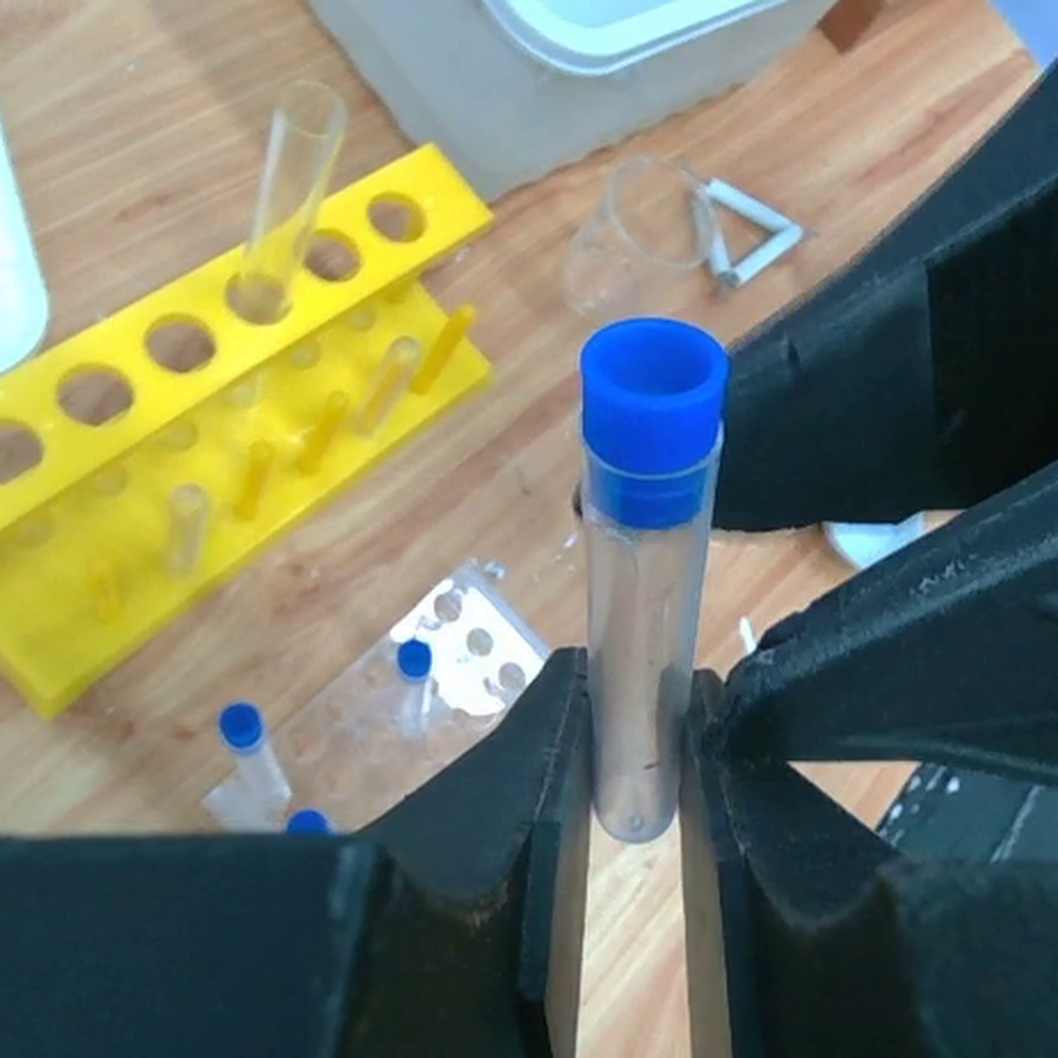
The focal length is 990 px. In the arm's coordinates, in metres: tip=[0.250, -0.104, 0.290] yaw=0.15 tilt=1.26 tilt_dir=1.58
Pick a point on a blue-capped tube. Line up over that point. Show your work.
Blue-capped tube: pixel (654, 359)
Going straight down, the gripper lands at: (636, 681)
Error right in the image: about -0.028 m
Error up in the image: about 0.011 m
Image right, in the arm's axes = (cos(yaw), sin(yaw)) = (cos(0.15), sin(0.15)) = (0.989, 0.149)
Image up, in the arm's axes = (-sin(yaw), cos(yaw)) = (-0.149, 0.989)
Move = error right * image right + error up * image up = -0.028 * (0.989, 0.149) + 0.011 * (-0.149, 0.989) = (-0.029, 0.007) m
Target = tip + move = (0.250, -0.104) + (-0.029, 0.007) = (0.221, -0.097) m
Length of the move = sqrt((-0.029)^2 + 0.007^2) = 0.030 m
Already lined up (within 0.02 m)? 0.030 >= 0.02, so no
